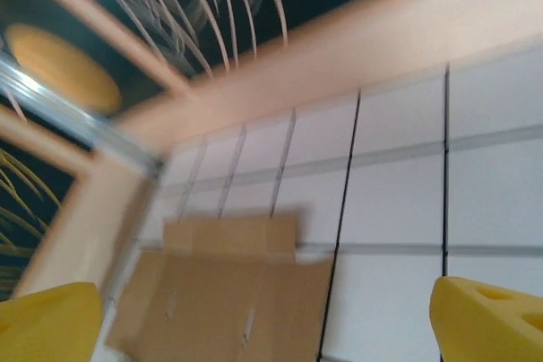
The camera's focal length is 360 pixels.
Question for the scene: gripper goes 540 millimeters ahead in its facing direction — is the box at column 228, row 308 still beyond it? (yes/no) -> No
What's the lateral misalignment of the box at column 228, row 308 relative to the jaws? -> 3.4 centimeters to the left
